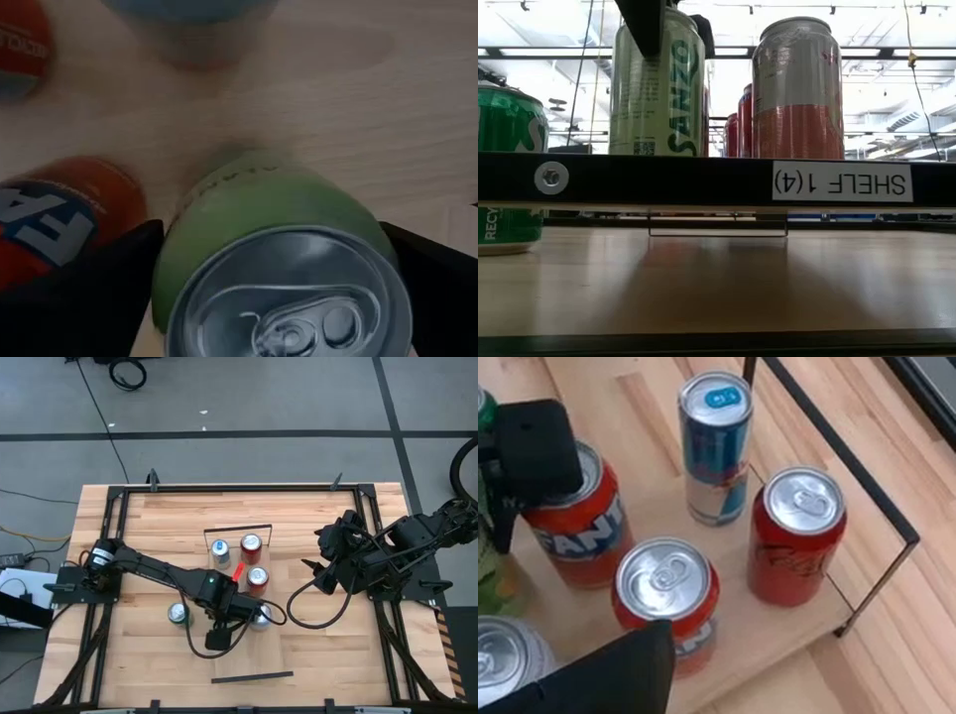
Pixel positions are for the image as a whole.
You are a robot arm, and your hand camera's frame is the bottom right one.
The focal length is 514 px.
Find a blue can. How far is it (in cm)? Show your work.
Pixel: (715, 444)
Edges: (683, 449), (745, 449)
Apparent span = 745 − 683 = 62 px
Physical span ≈ 4.6 cm
Depth = focal length × physical span ÷ apparent span = 514 × 4.6 ÷ 62 = 38.1 cm
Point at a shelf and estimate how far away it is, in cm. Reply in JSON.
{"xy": [769, 616], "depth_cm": 42.9}
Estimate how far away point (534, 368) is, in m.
0.57
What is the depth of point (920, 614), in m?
0.50
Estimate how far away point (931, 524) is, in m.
0.56
